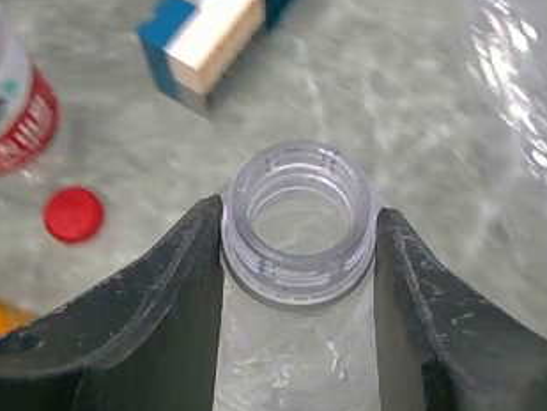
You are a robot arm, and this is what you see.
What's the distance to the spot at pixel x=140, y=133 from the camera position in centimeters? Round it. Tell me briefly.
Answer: 42 cm.
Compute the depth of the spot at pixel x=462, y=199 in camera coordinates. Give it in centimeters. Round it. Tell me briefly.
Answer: 41 cm, roughly.
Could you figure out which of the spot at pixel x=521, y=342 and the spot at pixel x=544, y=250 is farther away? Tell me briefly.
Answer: the spot at pixel x=544, y=250
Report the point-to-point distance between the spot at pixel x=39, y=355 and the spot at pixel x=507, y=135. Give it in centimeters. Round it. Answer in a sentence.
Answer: I get 39 cm.
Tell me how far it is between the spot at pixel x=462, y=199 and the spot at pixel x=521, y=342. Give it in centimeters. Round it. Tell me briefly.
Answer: roughly 34 cm
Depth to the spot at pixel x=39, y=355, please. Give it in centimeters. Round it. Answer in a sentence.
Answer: It's roughly 8 cm from the lens.
